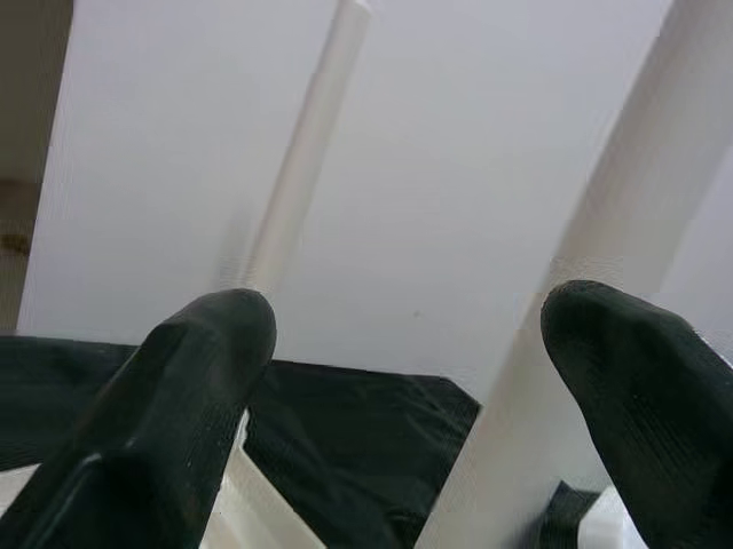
1. From this vantage point, how far off is the spot at (715,90) (m)? Use a full sentence.
As far as I can tell, the spot at (715,90) is 0.116 m from the camera.
2. From this vantage point, how far off is the spot at (157,264) (m)? Use a full sentence.
As far as I can tell, the spot at (157,264) is 0.496 m from the camera.
3. From this vantage point, how far off is the spot at (268,321) (m)? Use a full sentence.
As far as I can tell, the spot at (268,321) is 0.095 m from the camera.
4. From this vantage point, how far off is the spot at (641,324) (m)? Use a full sentence.
As far as I can tell, the spot at (641,324) is 0.072 m from the camera.
